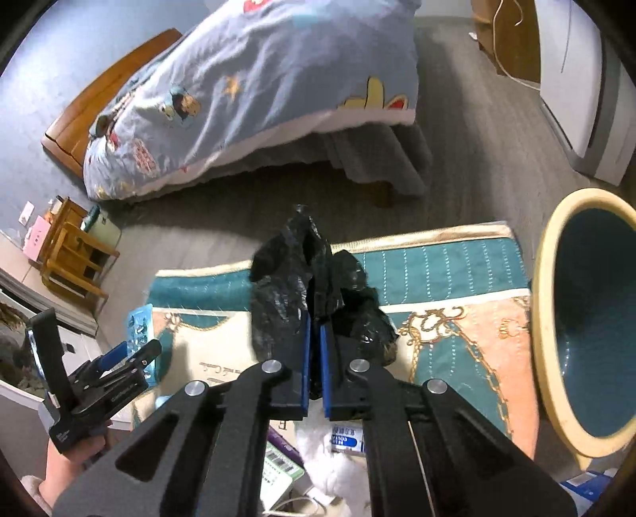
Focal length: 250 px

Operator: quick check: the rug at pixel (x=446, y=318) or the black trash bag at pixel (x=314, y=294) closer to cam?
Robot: The black trash bag
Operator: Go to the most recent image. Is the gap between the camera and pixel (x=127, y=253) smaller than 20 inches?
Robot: No
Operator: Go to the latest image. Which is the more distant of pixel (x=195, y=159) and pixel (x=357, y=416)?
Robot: Pixel (x=195, y=159)
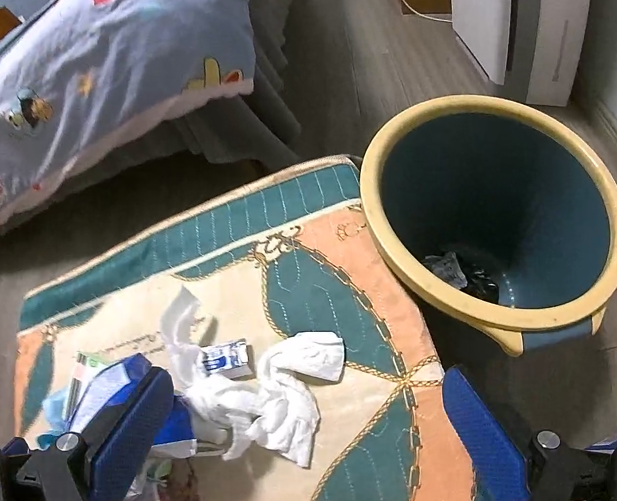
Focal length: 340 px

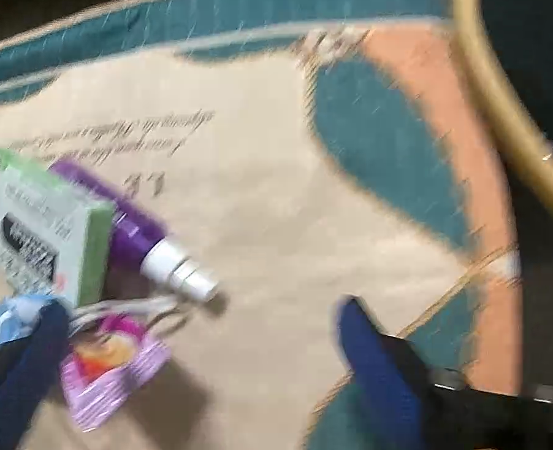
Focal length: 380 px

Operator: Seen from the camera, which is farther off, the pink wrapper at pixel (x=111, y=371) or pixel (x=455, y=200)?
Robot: Pixel (x=455, y=200)
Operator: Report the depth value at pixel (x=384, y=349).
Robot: 3.6 inches
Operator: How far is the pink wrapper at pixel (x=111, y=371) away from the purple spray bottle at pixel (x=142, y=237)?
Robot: 2.8 inches
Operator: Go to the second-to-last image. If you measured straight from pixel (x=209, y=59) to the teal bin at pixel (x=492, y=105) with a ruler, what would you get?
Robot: 12.7 inches
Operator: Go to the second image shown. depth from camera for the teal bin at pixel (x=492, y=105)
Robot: 11.8 inches
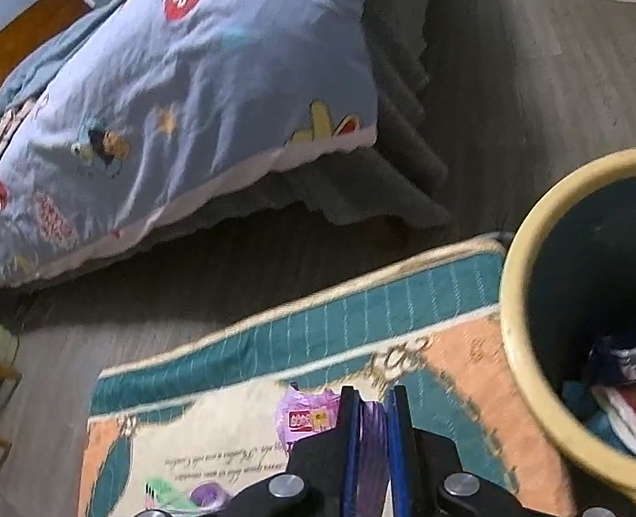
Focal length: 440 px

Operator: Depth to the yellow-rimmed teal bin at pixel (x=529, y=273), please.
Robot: 10.5 inches
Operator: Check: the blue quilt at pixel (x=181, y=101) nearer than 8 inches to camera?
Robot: No
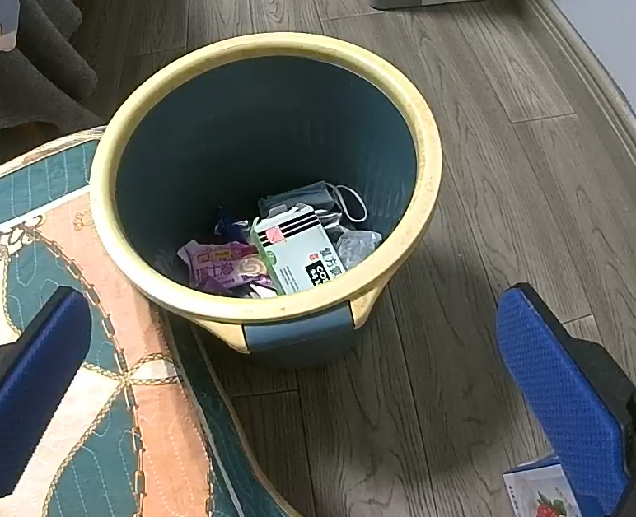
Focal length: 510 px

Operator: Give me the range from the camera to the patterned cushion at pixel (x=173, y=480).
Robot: 11.0 inches
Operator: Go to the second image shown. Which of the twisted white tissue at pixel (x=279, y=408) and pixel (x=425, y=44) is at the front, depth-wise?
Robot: The twisted white tissue at pixel (x=279, y=408)
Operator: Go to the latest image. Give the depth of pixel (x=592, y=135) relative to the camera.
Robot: 26.0 inches
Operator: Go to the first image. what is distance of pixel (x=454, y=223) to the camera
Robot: 17.3 inches
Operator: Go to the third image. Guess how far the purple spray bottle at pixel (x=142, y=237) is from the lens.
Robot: 7.3 inches
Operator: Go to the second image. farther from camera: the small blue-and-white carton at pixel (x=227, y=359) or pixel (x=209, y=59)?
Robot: Pixel (x=209, y=59)
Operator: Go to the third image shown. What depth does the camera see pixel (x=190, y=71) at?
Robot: 9.2 inches
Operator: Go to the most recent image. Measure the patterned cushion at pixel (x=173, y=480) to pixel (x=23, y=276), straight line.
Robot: 7.7 inches
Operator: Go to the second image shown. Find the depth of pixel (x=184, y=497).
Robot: 8.0 inches
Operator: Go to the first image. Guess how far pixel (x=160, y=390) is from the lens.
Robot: 10.1 inches
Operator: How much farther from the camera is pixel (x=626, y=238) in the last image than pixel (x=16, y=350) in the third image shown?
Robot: 20.0 inches
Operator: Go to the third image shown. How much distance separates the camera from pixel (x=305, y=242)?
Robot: 7.8 inches
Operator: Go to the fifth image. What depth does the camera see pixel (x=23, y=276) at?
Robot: 13.7 inches
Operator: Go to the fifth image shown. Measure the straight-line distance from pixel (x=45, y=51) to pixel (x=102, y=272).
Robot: 15.4 inches
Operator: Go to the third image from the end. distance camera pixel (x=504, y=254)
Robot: 7.1 inches
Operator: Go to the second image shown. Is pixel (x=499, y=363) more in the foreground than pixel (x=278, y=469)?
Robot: No
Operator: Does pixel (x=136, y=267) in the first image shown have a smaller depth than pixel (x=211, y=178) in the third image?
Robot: No
